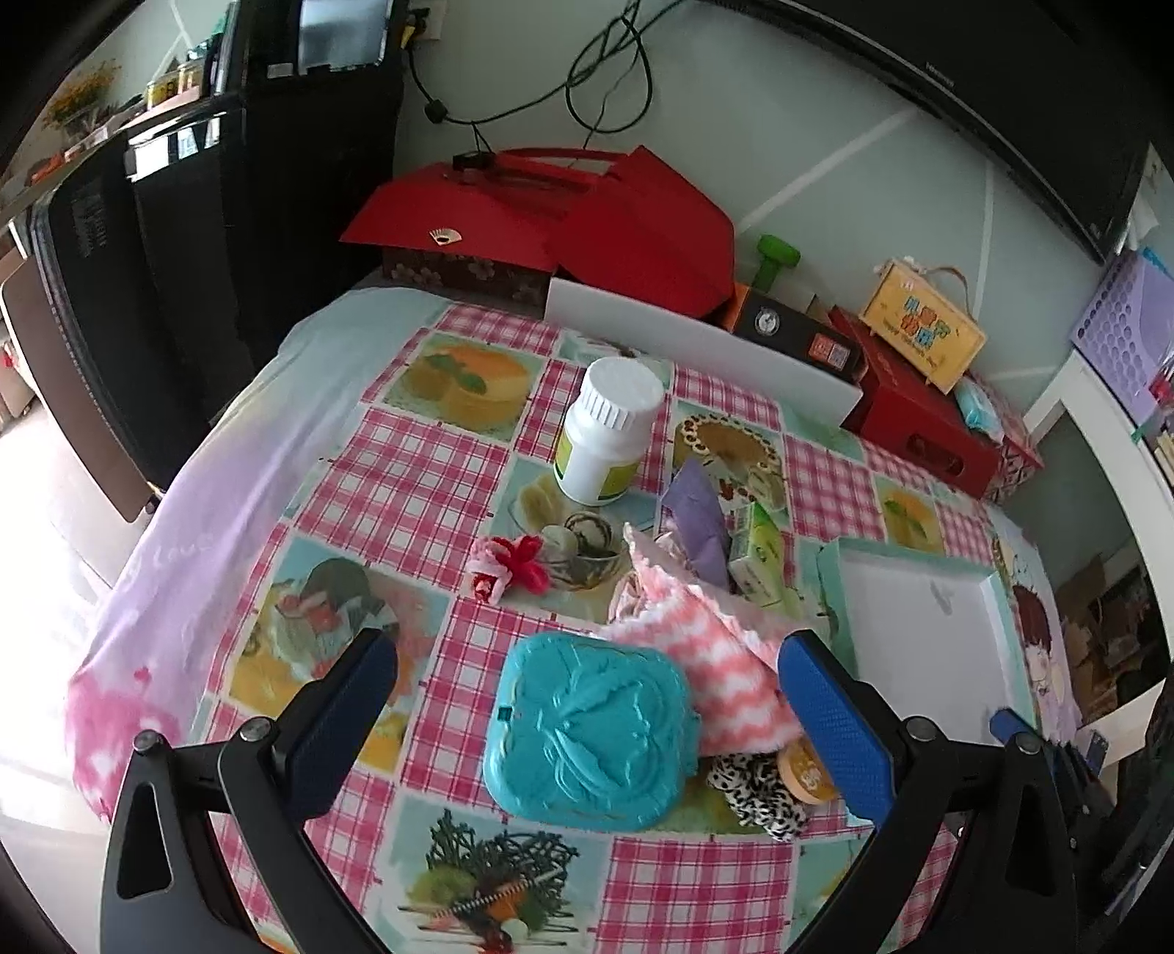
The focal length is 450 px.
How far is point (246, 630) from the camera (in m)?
0.21
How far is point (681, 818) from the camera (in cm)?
21.3
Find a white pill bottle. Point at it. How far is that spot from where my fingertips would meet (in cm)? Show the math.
Where the fingertips would meet: pixel (583, 621), depth ≈ 13.1 cm
White pill bottle: pixel (605, 435), depth ≈ 26.8 cm
Ahead = object depth - fingertip depth = 26.8 - 13.1 = 13.7 cm
Right of the fingertips ≈ 1.3 cm
Down from the fingertips ≈ -7.6 cm
Distance = √(ahead² + right² + down²) = √(13.7² + 1.3² + (-7.6)²) = 15.7 cm
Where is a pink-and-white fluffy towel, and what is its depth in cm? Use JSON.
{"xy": [719, 637], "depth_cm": 18.7}
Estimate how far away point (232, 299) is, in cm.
43.4
